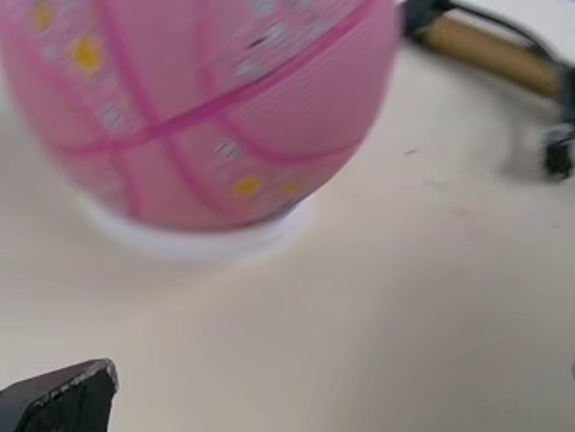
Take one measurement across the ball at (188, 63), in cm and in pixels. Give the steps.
Physical size ≈ 15.3 cm
Edge pixels: (0, 63), (391, 63)
Size in the image = 391 − 0 = 391 px
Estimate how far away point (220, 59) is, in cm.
22.6
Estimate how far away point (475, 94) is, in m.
0.47
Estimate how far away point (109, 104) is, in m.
0.24
